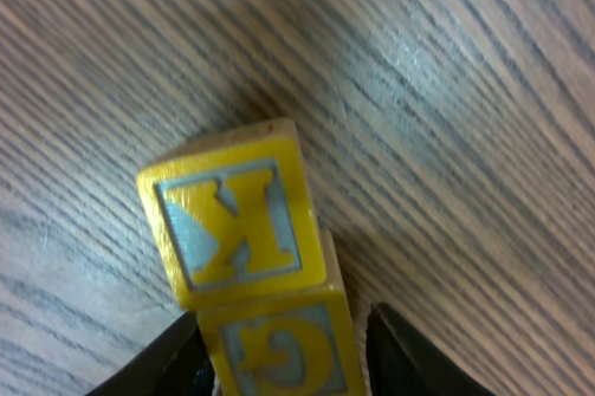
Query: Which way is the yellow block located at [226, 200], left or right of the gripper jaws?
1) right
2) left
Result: 2)
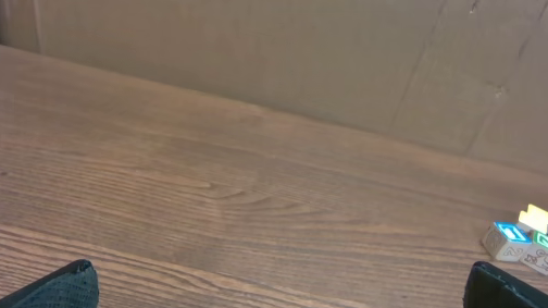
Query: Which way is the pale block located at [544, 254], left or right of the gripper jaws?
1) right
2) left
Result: 1)
